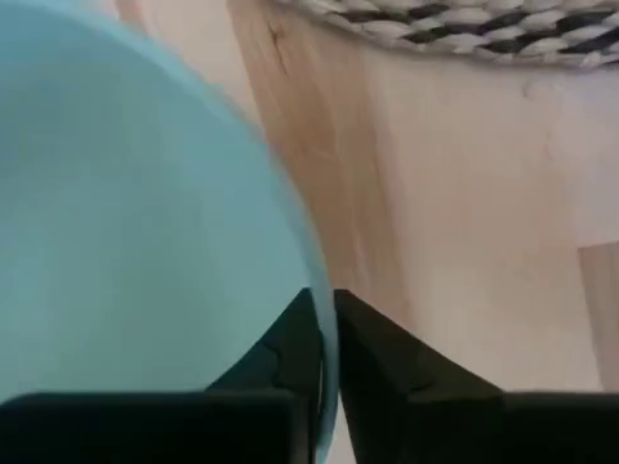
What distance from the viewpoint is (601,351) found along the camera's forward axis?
5.08 inches

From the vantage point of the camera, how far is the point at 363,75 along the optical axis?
12.8 cm

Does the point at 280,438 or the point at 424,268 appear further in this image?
the point at 424,268

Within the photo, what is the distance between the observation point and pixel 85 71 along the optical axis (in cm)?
11.2

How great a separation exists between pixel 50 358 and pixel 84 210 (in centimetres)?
5.0

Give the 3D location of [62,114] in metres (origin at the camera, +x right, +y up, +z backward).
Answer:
(-0.073, 0.035, -0.117)

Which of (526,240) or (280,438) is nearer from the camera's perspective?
(280,438)

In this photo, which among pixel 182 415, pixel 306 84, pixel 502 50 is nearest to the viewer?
pixel 182 415

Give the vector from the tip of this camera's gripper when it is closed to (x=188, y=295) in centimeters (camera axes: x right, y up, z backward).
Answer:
(-4.1, -0.1, -1.5)

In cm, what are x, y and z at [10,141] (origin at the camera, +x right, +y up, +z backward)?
(-9.1, 2.8, -12.1)

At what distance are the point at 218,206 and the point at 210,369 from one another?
49mm

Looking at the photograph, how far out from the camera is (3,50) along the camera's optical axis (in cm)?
10.9

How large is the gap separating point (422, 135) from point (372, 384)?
8.3 centimetres

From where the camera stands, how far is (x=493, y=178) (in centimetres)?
12.6

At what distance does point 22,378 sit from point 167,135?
93 millimetres

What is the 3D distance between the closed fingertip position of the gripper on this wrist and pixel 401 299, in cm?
4.3

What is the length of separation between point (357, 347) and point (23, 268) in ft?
0.374

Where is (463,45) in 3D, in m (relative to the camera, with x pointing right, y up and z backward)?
(0.043, 0.052, -0.117)

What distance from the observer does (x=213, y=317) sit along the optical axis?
123mm

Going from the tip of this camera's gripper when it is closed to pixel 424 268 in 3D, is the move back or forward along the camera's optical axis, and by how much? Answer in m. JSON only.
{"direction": "forward", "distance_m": 0.028}

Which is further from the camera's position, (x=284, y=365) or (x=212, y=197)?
(x=212, y=197)

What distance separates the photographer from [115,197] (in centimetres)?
12.3

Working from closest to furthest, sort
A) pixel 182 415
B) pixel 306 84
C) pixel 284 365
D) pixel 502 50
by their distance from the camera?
1. pixel 182 415
2. pixel 284 365
3. pixel 502 50
4. pixel 306 84

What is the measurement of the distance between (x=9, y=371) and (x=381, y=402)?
0.417 feet

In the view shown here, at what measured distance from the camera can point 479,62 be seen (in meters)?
0.118

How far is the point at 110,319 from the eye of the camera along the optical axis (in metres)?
0.129

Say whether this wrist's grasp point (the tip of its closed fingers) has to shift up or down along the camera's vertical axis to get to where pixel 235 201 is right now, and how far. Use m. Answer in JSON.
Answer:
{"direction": "up", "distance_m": 0.027}
